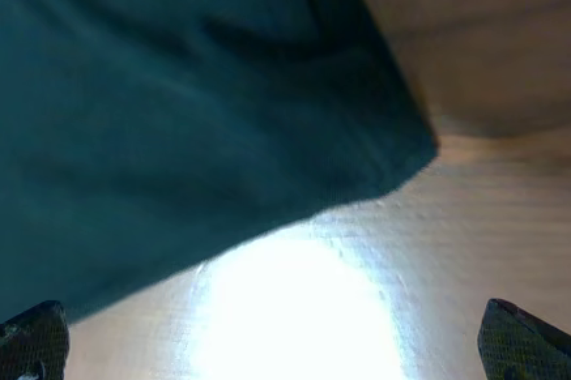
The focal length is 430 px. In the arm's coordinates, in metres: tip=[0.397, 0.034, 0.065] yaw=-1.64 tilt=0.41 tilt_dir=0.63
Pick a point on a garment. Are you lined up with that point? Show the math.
Garment: at (131, 102)
Spot straight below the gripper: (322, 248)
Gap right in the image ~ -0.081 m
Gap up in the image ~ 0.058 m
Image right, in the arm's axes = (cos(yaw), sin(yaw)) = (cos(-1.64), sin(-1.64)) = (-0.069, -0.998)
Image up, in the arm's axes = (-sin(yaw), cos(yaw)) = (0.998, -0.069)
Move = gap right * image right + gap up * image up = -0.081 * (-0.069, -0.998) + 0.058 * (0.998, -0.069) = (0.063, 0.077) m
Target = tip + move = (0.397, 0.034) + (0.063, 0.077) = (0.460, 0.111) m
Length of the move = sqrt(0.063**2 + 0.077**2) = 0.099 m
Lined up (within 0.02 m)? 0.099 >= 0.02, so no
